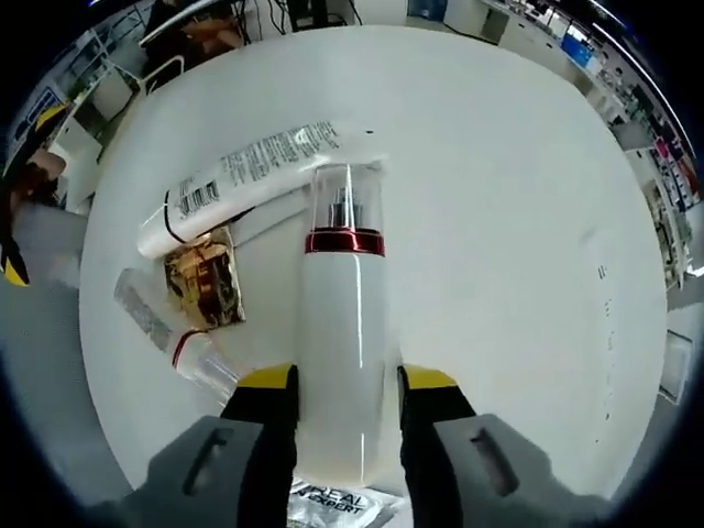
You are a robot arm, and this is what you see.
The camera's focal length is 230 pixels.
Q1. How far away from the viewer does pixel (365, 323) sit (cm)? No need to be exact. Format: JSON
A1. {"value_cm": 9}

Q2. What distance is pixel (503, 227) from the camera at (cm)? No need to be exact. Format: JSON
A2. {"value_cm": 14}

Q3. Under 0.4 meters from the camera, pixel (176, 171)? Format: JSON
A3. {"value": true}

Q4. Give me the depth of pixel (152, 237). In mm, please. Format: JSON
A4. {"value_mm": 112}

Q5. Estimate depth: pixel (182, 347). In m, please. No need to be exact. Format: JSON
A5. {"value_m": 0.10}

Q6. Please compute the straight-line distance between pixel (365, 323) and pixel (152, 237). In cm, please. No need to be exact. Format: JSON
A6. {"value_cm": 14}

